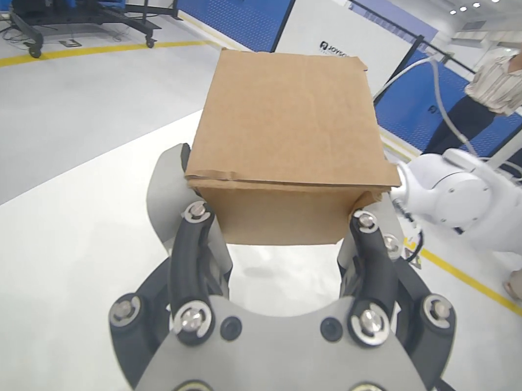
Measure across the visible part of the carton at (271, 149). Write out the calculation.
Real size ~ 7.7 cm
Edge pixels: (192, 145), (385, 155)
Size in pixels = sqrt((385 - 192)**2 + (155 - 145)**2) = 193 px
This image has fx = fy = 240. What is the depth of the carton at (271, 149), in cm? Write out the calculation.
Depth = focal length * real size / size in pixels = 240 * 7.7 / 193 = 9.6 cm
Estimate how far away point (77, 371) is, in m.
0.22
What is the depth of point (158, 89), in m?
1.74
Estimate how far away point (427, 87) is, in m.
2.63
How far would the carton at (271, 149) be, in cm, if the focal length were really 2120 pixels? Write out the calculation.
Depth = focal length * real size / size in pixels = 2120 * 7.7 / 193 = 84.6 cm
